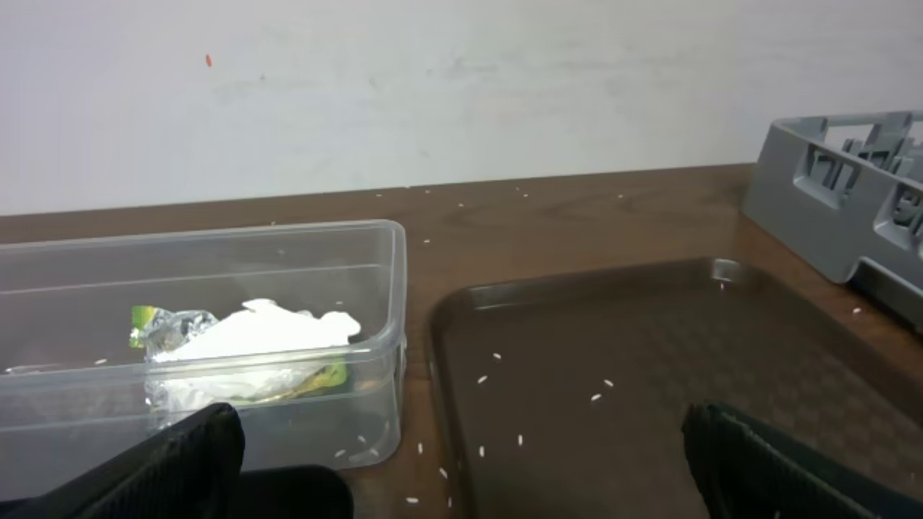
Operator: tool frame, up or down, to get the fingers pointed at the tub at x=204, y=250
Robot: down
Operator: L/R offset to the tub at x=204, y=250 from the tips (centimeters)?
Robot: 17.7 to the left
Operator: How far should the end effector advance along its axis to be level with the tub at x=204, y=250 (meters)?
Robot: 0.216
